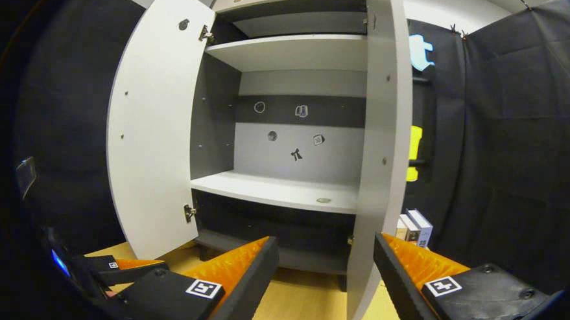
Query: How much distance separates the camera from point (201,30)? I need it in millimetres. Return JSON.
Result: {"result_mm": 458}
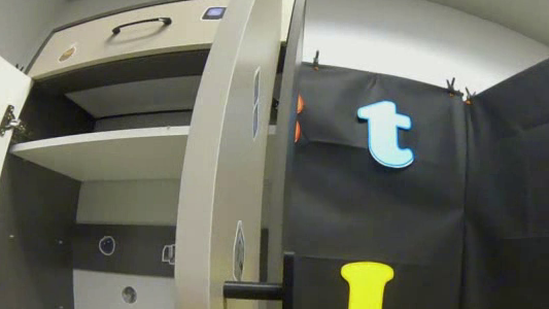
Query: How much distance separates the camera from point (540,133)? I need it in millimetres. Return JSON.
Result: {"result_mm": 754}
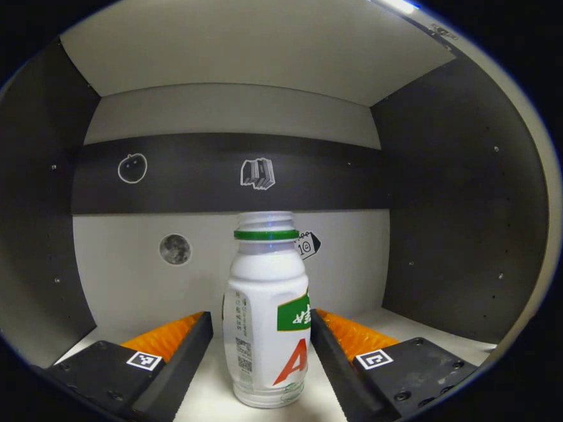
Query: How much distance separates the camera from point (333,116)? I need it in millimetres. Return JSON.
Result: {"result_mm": 307}
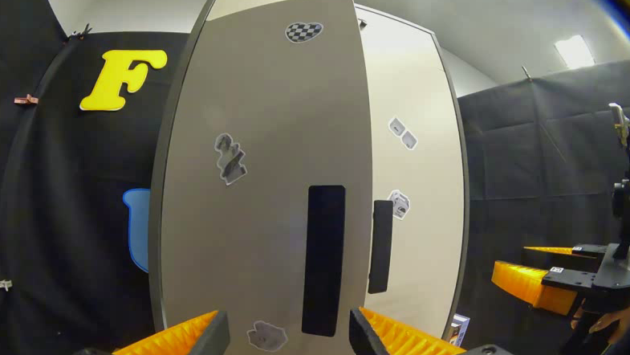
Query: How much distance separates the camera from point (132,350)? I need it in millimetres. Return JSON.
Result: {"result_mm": 68}
